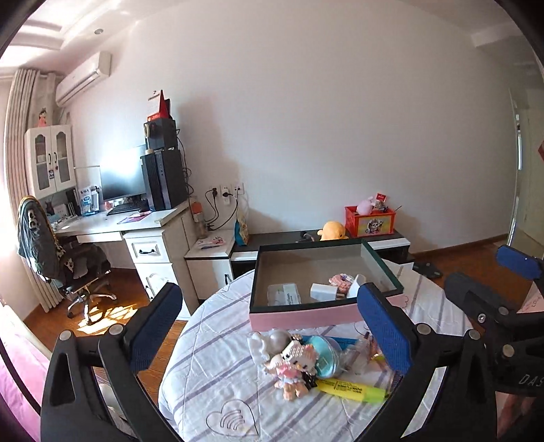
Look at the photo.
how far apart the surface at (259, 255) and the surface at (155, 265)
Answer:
0.88 m
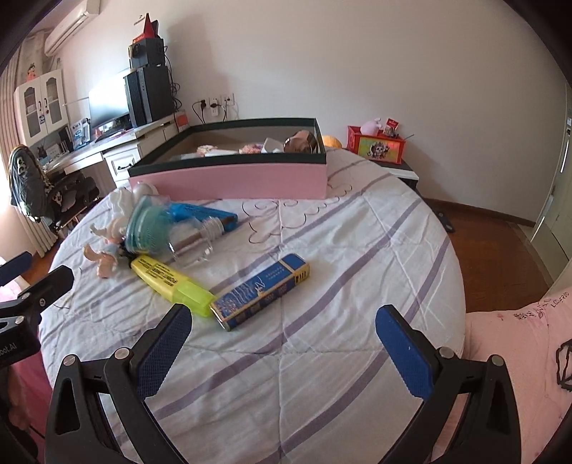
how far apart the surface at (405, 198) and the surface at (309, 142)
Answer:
0.17 m
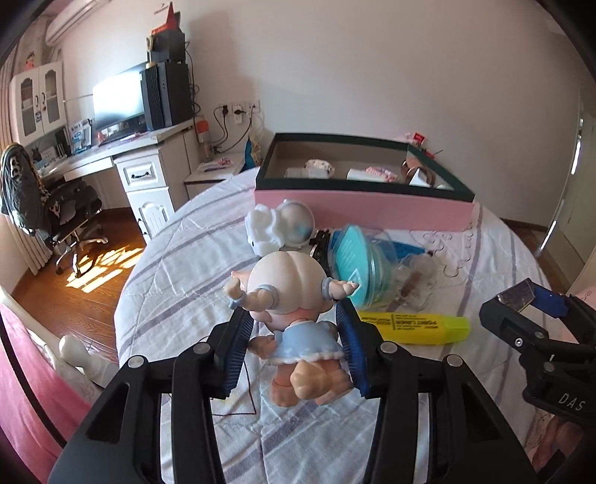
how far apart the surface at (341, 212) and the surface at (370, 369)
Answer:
0.20 m
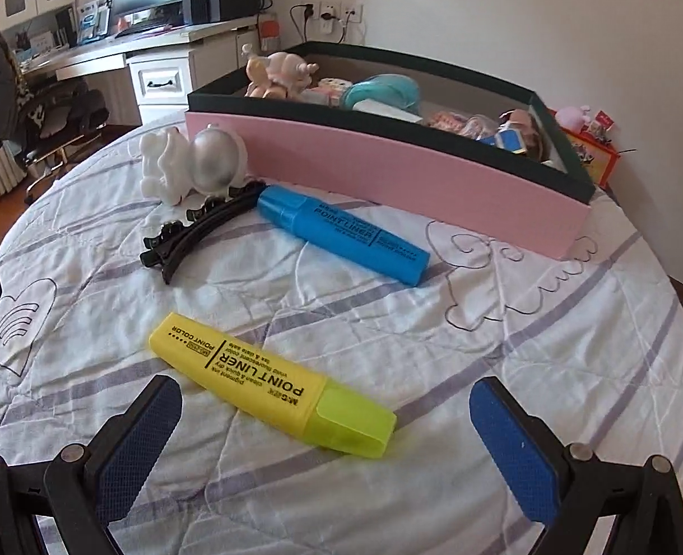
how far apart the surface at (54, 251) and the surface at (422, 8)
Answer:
1.36 m
